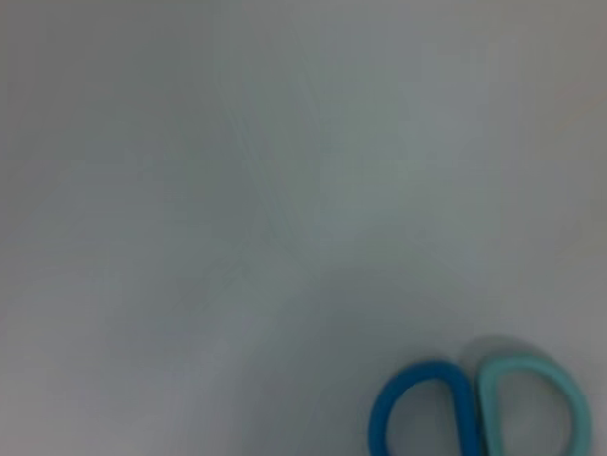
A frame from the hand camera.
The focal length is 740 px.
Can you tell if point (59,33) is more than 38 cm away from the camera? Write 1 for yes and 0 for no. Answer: 0
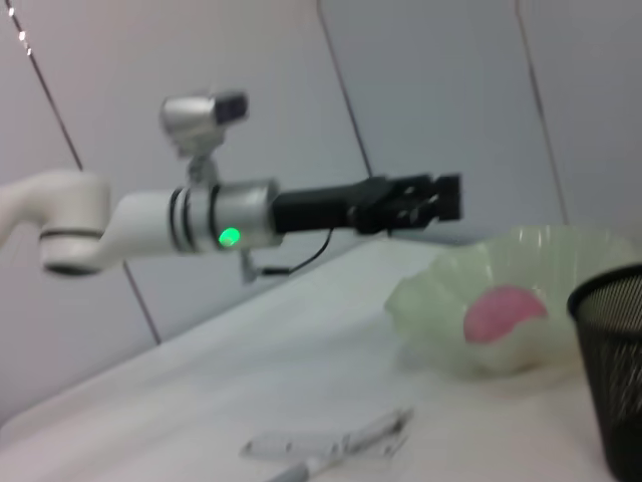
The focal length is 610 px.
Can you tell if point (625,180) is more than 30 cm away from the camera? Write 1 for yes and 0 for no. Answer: 1
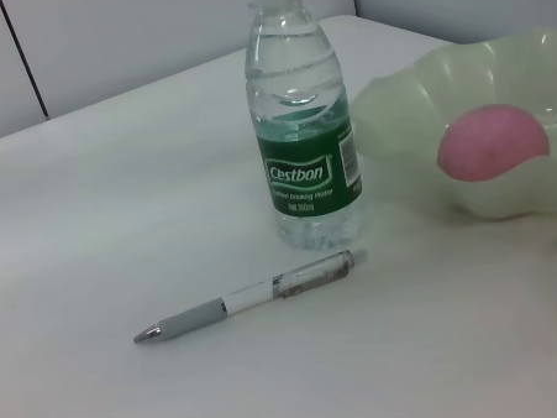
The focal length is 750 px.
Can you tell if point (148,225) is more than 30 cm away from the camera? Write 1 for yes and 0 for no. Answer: 1
